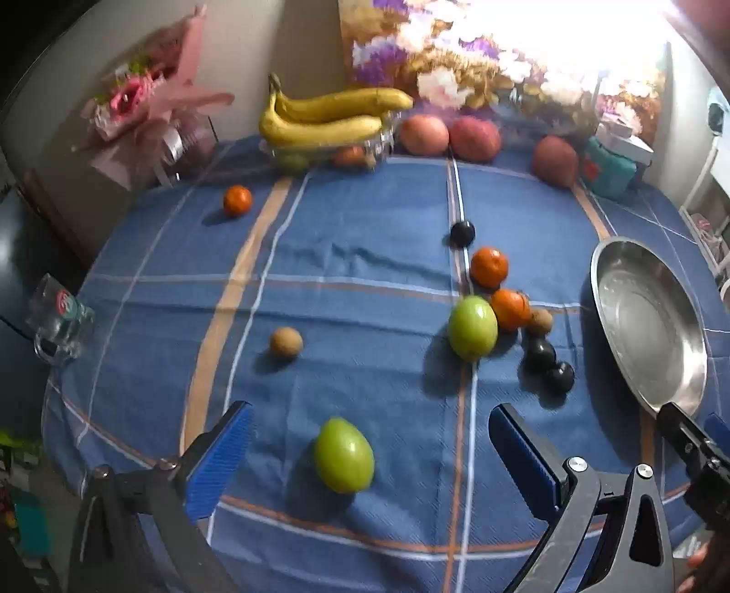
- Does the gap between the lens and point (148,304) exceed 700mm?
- No
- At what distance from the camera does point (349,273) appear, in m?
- ~0.253m
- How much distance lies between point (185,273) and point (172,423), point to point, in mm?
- ~183mm
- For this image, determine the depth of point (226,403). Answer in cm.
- ~21.7cm
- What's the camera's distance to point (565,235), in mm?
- ~238mm
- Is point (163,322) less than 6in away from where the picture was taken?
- No
